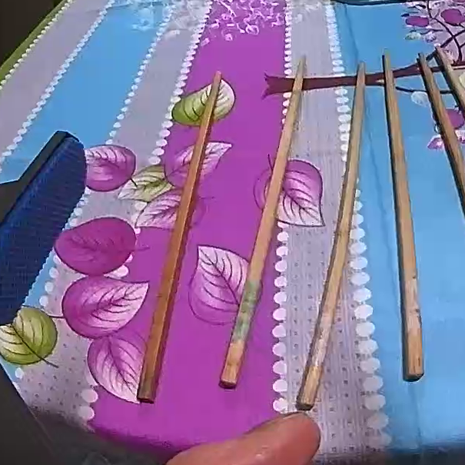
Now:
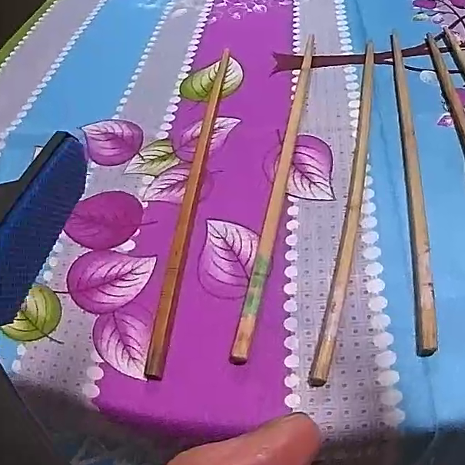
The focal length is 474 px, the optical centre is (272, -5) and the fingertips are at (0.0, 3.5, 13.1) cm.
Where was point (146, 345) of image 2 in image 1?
[139, 368]
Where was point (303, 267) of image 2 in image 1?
[292, 293]
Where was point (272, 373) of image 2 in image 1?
[261, 397]
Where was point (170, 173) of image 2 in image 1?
[162, 199]
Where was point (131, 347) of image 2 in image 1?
[124, 370]
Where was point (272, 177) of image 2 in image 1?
[262, 203]
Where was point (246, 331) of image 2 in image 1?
[235, 356]
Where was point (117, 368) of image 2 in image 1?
[111, 391]
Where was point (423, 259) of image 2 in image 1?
[411, 285]
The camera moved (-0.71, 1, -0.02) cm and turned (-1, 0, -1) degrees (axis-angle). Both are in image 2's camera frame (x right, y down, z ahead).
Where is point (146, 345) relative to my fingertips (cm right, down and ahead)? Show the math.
In image 1: (139, 368)
Lens distortion: too large to triangulate
Depth by eye ≈ 15.3 cm
Right of the camera ≈ -5.3 cm
Down from the camera ≈ 14.6 cm
From the fingertips = (right, down, depth) - fingertips = (-5.3, 14.6, 15.3) - (0.0, 3.5, 13.1) = (-5.3, 11.1, 2.2) cm
Between the fingers? no
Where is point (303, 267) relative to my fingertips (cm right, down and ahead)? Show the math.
In image 1: (292, 293)
Lens distortion: too large to triangulate
Depth by eye ≈ 18.6 cm
Right of the camera ≈ 1.4 cm
Down from the camera ≈ 12.1 cm
From the fingertips = (right, down, depth) - fingertips = (1.4, 12.1, 18.6) - (0.0, 3.5, 13.1) = (1.4, 8.6, 5.5) cm
Between the fingers? no
